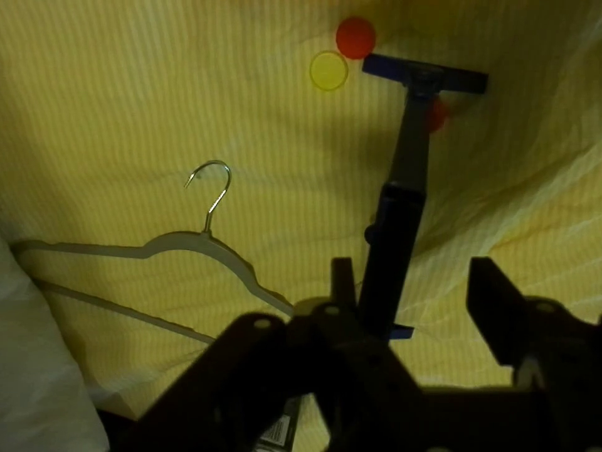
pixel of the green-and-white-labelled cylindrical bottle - Not in the image.
the surface at column 555, row 360 distance from viewpoint - 9 centimeters.
yellow disc in frame - Yes.
the surface at column 126, row 149 camera range - 44 centimeters.
